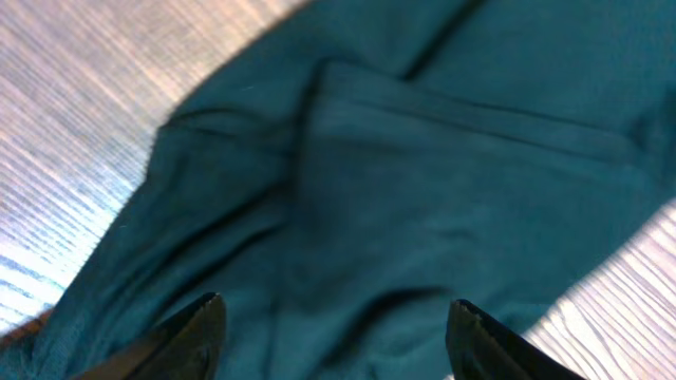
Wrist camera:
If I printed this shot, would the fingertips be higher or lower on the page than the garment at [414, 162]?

Lower.

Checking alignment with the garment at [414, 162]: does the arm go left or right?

Right.

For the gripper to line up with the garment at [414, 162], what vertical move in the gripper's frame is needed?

Up 0.5 in.

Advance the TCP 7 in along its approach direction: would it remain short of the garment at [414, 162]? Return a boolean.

False

